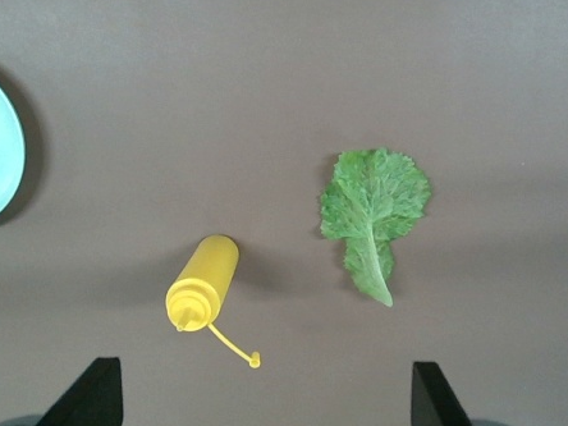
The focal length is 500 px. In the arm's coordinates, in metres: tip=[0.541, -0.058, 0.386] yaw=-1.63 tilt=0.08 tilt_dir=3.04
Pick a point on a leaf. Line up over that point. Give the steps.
Leaf: pixel (375, 197)
Where the gripper would land: (291, 177)
Gap right in the image ≈ 0.090 m
Gap up in the image ≈ -0.021 m
Image right, in the arm's axes = (cos(yaw), sin(yaw)) = (cos(-1.63), sin(-1.63)) = (-0.059, -0.998)
Image up, in the arm's axes = (-sin(yaw), cos(yaw)) = (0.998, -0.059)
Move = gap right · image right + gap up · image up = 0.090 · (-0.059, -0.998) + (-0.021) · (0.998, -0.059) = (-0.026, -0.089) m
Target = tip + move = (0.541, -0.058) + (-0.026, -0.089) = (0.515, -0.147) m
Distance to move = √((-0.026)² + (-0.089)²) = 0.093 m
Already lined up (within 0.02 m)? 0.093 ≥ 0.02, so no
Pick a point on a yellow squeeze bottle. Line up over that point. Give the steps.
Yellow squeeze bottle: pixel (193, 299)
Where the gripper would land: (291, 177)
Gap right in the image ≈ -0.080 m
Gap up in the image ≈ -0.079 m
Image right, in the arm's axes = (cos(yaw), sin(yaw)) = (cos(-1.63), sin(-1.63)) = (-0.059, -0.998)
Image up, in the arm's axes = (-sin(yaw), cos(yaw)) = (0.998, -0.059)
Move = gap right · image right + gap up · image up = -0.080 · (-0.059, -0.998) + (-0.079) · (0.998, -0.059) = (-0.074, 0.085) m
Target = tip + move = (0.541, -0.058) + (-0.074, 0.085) = (0.467, 0.027) m
Distance to move = √((-0.074)² + 0.085²) = 0.113 m
Already lined up (within 0.02 m)? 0.113 ≥ 0.02, so no
